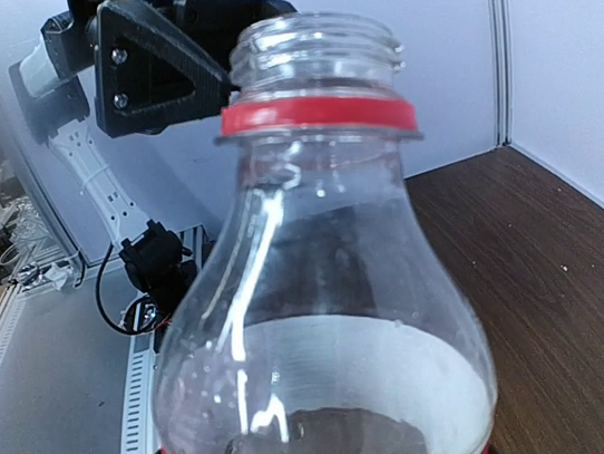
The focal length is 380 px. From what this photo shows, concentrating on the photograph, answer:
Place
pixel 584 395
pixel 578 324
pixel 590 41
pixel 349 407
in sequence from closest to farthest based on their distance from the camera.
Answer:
pixel 349 407 < pixel 584 395 < pixel 578 324 < pixel 590 41

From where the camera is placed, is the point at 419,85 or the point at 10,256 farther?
the point at 10,256

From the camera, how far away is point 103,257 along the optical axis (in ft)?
2.433

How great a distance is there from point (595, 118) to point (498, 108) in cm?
27.7

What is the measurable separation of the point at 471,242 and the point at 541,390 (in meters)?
0.269

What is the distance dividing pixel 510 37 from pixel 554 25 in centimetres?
13.8

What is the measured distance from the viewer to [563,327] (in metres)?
0.386

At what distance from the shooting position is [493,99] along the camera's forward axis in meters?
0.755

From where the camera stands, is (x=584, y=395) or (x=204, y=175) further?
(x=204, y=175)

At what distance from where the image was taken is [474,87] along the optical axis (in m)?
0.729

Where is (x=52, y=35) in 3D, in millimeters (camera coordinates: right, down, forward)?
(-200, -149, 228)

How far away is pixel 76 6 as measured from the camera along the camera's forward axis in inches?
7.97

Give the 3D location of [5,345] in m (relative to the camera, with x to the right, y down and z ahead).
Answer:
(-0.615, 0.248, 0.590)

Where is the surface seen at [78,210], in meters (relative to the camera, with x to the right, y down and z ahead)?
(-0.453, -0.030, 0.676)

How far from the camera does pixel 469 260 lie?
0.523 metres

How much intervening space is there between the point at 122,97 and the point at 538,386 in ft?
1.507

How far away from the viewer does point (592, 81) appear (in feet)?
1.585

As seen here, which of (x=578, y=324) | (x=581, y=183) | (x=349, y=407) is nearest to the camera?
(x=349, y=407)

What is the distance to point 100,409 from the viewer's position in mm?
446

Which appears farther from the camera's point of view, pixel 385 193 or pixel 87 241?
pixel 87 241

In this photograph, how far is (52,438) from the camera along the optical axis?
16.11 inches

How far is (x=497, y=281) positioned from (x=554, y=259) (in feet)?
0.343

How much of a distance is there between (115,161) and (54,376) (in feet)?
1.328
